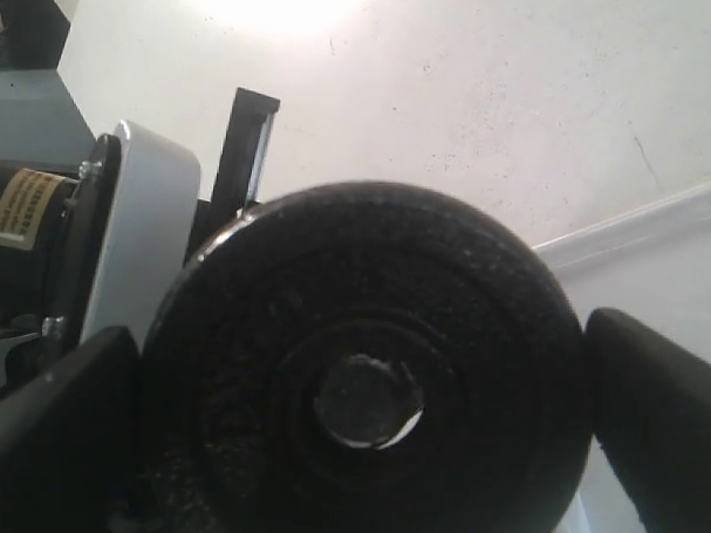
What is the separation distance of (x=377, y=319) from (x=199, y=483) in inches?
1.68

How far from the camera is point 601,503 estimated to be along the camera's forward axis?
31.2 cm

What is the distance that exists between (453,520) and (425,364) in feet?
0.093

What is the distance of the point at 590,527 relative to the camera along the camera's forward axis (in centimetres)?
31.5

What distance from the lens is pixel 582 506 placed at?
0.317m

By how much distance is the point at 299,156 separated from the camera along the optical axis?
0.508 meters

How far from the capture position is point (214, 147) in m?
0.600

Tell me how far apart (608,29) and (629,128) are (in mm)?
66

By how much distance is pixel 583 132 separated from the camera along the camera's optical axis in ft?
1.145

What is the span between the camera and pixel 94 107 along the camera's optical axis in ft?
2.757

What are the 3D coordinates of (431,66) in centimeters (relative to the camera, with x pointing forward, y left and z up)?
(42.5, -5.7, 14.9)

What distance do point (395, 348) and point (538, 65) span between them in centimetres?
32.6

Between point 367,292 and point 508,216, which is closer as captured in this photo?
point 367,292

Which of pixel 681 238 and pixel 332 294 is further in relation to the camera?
pixel 681 238

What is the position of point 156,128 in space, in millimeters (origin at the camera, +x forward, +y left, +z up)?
(697, 242, 168)

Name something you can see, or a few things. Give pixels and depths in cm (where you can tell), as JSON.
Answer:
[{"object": "dumbbell bar", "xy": [367, 402]}, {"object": "black plate", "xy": [362, 337], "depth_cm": 10.3}]

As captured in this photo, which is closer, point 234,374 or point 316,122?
point 234,374

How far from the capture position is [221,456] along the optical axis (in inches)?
4.10
